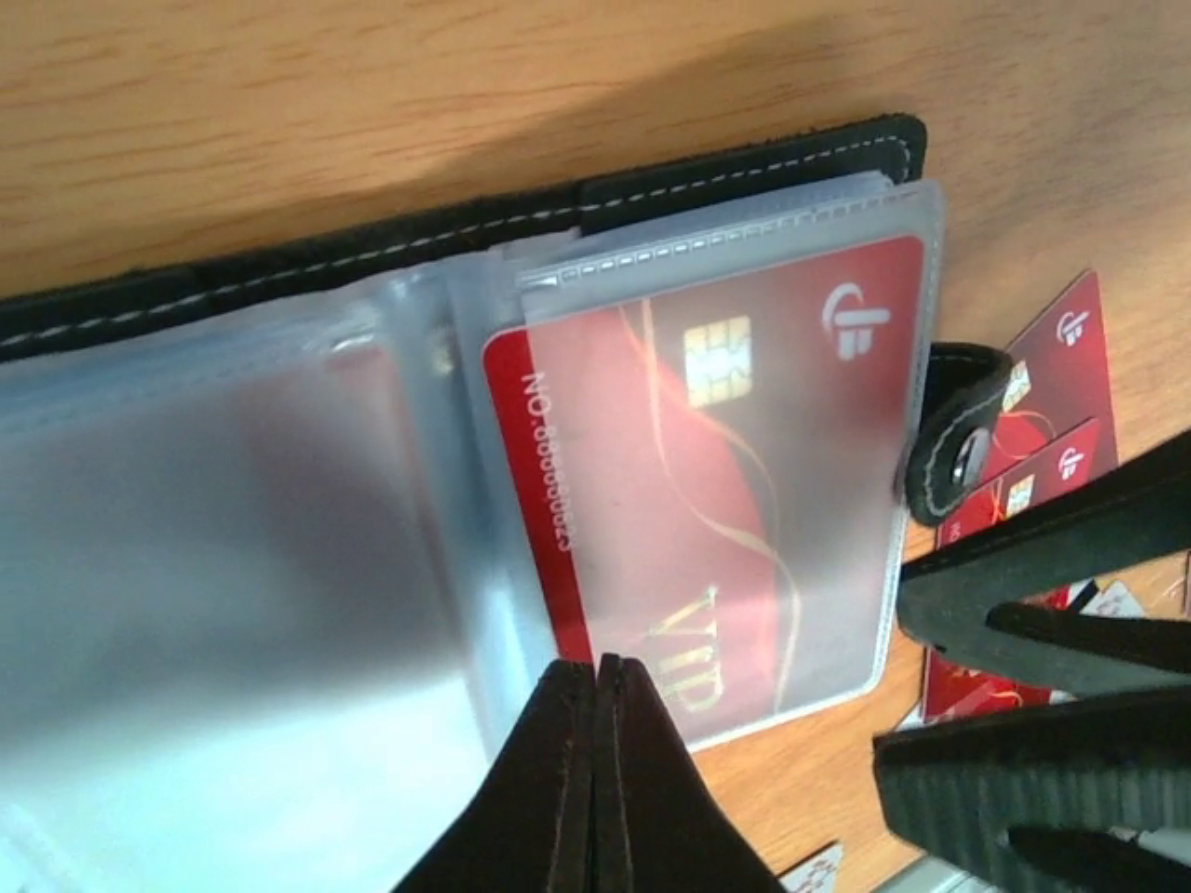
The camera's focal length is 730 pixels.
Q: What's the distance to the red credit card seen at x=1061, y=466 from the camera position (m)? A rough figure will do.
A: Looks like 0.18 meters.
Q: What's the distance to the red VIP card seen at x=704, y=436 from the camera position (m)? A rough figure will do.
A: Looks like 0.09 meters.
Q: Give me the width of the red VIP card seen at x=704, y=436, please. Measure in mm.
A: About 54 millimeters.
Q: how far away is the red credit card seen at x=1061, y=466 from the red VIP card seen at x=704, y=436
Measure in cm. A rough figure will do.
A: About 13 centimeters, straight-line.
